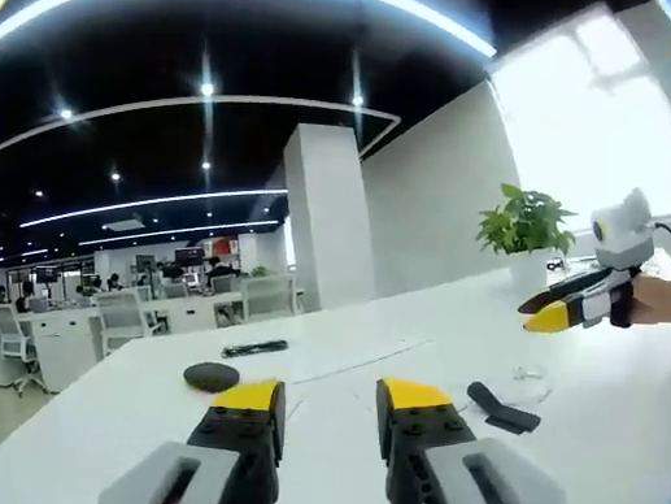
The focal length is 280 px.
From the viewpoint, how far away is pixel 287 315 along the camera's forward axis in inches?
86.86

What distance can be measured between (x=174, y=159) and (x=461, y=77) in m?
3.93

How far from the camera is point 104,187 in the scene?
3321 millimetres

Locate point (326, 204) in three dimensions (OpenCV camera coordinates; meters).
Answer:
(-0.094, -0.498, 2.872)

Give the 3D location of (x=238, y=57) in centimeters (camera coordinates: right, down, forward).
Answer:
(-87.0, -178.4, 193.8)

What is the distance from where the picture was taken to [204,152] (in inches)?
135.66

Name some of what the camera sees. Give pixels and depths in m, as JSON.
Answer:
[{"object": "wired earphones", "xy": [528, 381], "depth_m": 0.248}, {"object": "dark round puck", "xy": [212, 374], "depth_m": 0.387}, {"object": "potted plant", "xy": [524, 224], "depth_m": 0.708}, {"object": "Velcro strap", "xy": [502, 408], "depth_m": 0.212}]

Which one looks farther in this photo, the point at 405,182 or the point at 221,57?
the point at 405,182

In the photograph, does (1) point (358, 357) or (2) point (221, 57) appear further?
(2) point (221, 57)

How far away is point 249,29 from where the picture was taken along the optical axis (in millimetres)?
1636

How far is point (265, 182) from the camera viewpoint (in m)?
4.80

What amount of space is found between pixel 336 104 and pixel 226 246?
337.7cm

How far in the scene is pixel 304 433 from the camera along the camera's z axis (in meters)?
0.24

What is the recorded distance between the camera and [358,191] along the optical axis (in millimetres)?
3029

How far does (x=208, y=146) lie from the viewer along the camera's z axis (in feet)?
10.91

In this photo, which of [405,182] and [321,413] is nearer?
[321,413]

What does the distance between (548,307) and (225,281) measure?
13.446 feet

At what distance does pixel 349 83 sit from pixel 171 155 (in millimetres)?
2631
